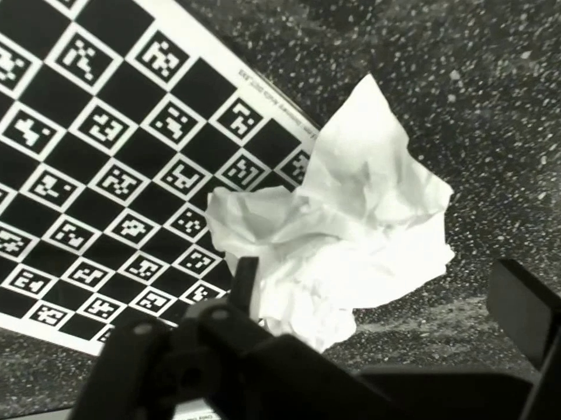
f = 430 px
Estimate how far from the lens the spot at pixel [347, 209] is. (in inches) 8.1
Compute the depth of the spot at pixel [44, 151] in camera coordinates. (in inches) 7.3
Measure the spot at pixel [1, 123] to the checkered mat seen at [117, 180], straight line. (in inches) 1.9
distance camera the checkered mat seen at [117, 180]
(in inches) 7.9
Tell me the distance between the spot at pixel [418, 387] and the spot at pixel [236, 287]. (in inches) 2.4
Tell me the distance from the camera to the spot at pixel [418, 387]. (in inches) 3.5
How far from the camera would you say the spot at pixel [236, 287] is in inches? 5.2
